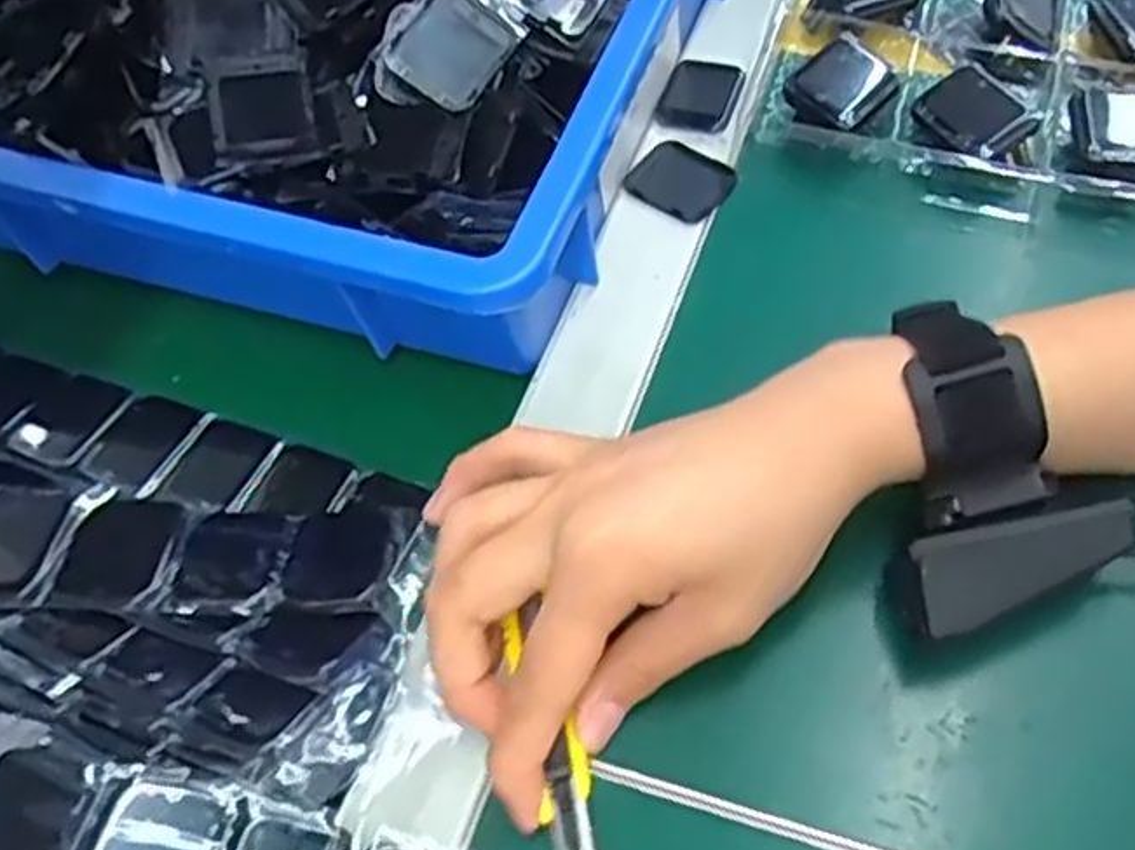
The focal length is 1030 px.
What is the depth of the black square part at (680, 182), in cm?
41.8
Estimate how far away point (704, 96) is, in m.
0.44
